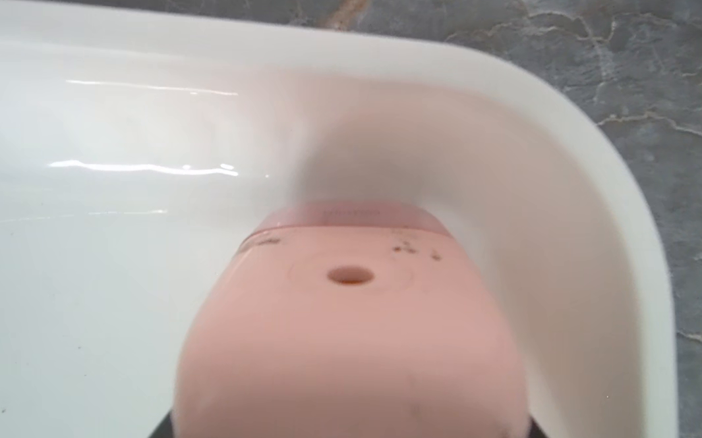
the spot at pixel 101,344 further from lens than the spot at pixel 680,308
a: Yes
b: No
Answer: b
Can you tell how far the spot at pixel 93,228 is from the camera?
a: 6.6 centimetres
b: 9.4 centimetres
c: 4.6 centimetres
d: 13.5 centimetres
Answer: d
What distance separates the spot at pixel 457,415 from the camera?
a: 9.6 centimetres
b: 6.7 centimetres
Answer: b
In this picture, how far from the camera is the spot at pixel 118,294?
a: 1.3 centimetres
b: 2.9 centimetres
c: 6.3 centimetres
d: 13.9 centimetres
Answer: d
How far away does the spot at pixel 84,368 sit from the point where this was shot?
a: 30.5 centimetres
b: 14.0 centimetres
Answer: b
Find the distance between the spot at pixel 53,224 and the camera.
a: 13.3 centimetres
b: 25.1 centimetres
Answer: a
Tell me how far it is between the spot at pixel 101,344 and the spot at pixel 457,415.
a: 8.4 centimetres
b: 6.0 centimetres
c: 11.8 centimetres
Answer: c
